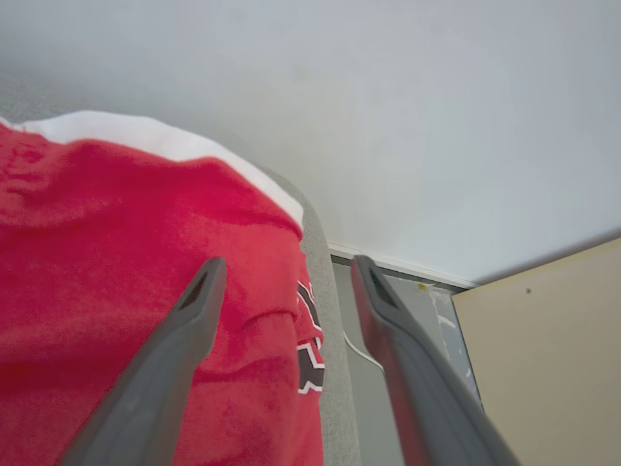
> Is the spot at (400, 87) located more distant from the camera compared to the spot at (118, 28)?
yes
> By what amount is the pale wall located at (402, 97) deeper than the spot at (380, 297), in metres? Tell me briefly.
Something like 0.296 m.
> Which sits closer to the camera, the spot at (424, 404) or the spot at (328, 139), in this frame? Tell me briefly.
That would be the spot at (424, 404).
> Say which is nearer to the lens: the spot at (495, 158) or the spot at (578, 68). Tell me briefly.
The spot at (578, 68), I think.
